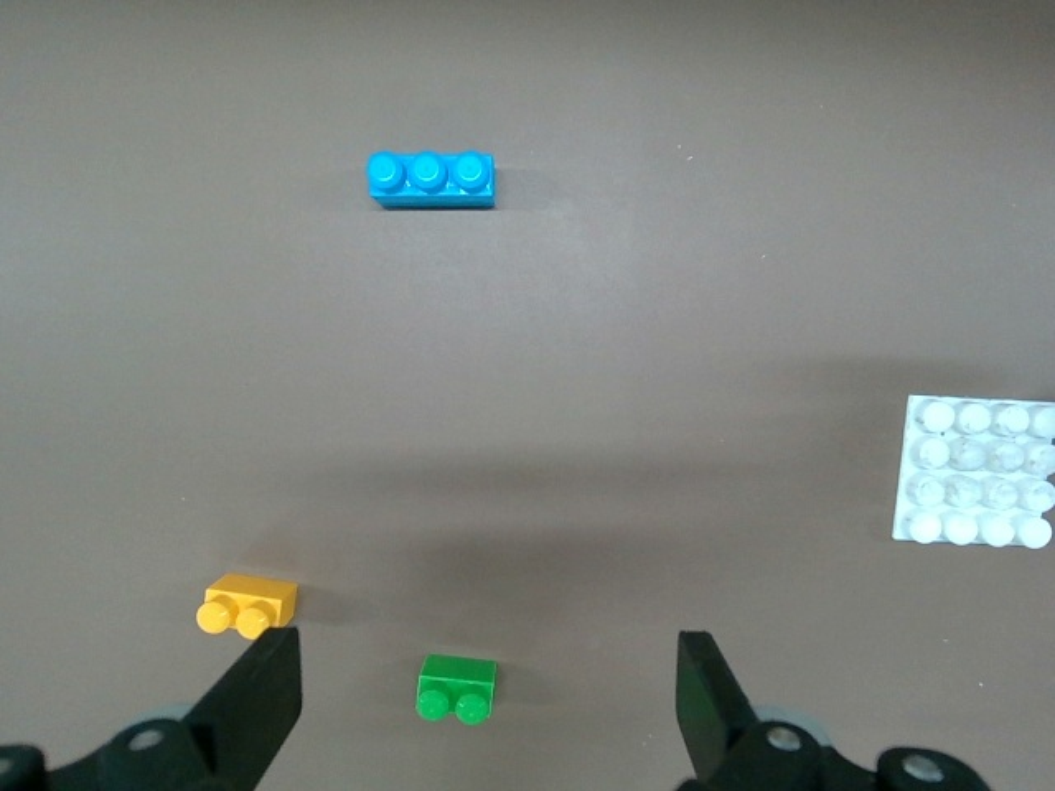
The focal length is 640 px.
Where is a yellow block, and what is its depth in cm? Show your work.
Position in the image: (243, 602)
Endpoints: (205, 601), (291, 613)
Span in the image = sqrt((291 - 205)**2 + (613 - 601)**2) = 87 px
Physical span ~ 6.8 cm
Depth = focal length * physical span / span in the image = 640 * 6.8 / 87 = 50.0 cm
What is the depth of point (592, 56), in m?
0.51
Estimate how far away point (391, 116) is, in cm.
51.6
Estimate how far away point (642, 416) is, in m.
0.55
